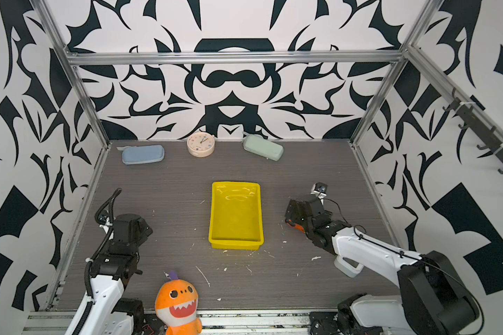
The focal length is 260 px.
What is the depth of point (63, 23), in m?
0.88
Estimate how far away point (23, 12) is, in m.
0.77
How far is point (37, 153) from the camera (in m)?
0.82
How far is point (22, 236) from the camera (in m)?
0.75
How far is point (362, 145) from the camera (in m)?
1.26
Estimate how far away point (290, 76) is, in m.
1.03
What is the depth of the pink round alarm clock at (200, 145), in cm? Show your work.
True size ≈ 13.1 cm
Edges: (186, 145), (215, 145)
Size in the image = 215 - 186 = 29 px
Distance from the camera = focal length * true size / size in the image = 260 * 13.1 / 29 = 117.4 cm
